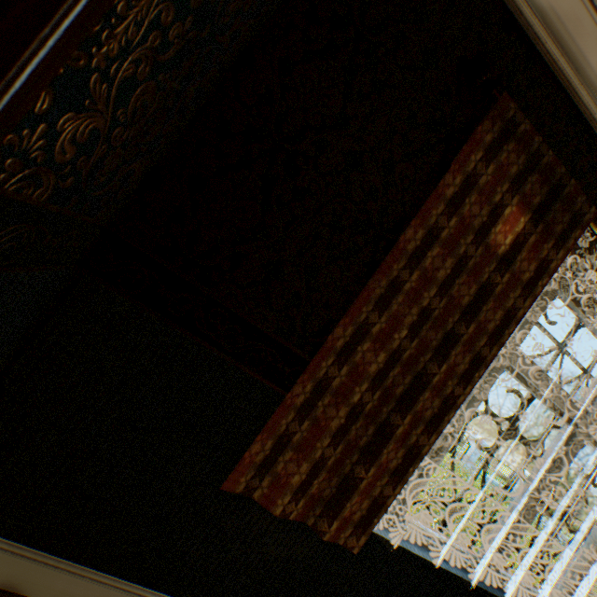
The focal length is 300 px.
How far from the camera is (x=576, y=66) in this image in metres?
1.34

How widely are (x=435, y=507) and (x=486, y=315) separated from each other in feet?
26.0

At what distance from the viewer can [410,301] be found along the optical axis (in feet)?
4.01

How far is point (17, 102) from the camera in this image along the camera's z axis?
1.13 feet

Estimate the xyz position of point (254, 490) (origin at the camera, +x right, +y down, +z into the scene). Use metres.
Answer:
(-0.18, 0.76, 1.18)

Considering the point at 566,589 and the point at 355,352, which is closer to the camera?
the point at 355,352

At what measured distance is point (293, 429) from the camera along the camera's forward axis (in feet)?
3.88

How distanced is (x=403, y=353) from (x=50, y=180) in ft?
4.01

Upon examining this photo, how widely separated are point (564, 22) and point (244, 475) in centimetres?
230

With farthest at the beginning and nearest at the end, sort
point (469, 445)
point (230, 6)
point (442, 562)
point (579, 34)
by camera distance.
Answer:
1. point (469, 445)
2. point (442, 562)
3. point (579, 34)
4. point (230, 6)

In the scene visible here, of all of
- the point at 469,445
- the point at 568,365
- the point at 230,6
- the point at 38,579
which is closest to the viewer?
the point at 230,6

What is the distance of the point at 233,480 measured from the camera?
1.13 meters

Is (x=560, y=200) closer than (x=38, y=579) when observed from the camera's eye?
No

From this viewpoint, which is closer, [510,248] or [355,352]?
[355,352]

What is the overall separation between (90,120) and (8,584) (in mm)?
1593

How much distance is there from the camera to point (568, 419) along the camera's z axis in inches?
73.2

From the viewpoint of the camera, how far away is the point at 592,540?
2.13 m

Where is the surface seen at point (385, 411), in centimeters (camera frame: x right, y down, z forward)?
(37, 49, 128)

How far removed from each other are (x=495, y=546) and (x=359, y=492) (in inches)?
52.7

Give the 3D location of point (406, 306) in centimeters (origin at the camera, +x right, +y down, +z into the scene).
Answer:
(44, 3, 122)

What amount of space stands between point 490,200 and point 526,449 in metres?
1.96

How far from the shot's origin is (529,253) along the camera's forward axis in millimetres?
1320

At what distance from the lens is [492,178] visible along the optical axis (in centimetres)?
123
